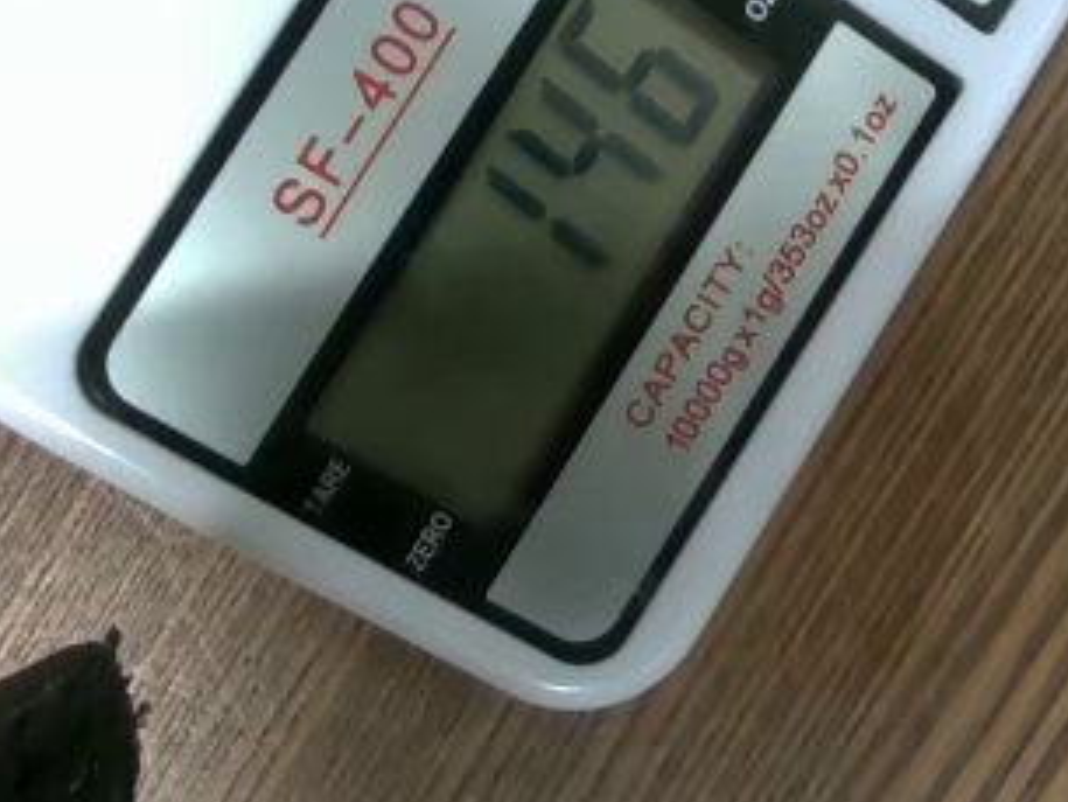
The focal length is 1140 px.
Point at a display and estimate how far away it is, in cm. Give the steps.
Location: (463, 379)
Endpoints: (403, 482), (700, 7)
Size in pixels = sqrt((700 - 403)^2 + (482 - 7)^2) = 560 px
True size ≈ 5.1 cm
Distance = focal length * true size / size in pixels = 1140 * 5.1 / 560 = 10.4 cm
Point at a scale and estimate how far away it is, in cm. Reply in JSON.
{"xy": [379, 134], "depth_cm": 10.1}
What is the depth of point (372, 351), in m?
0.102
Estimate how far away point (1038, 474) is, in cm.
13.0
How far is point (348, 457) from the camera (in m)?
0.102
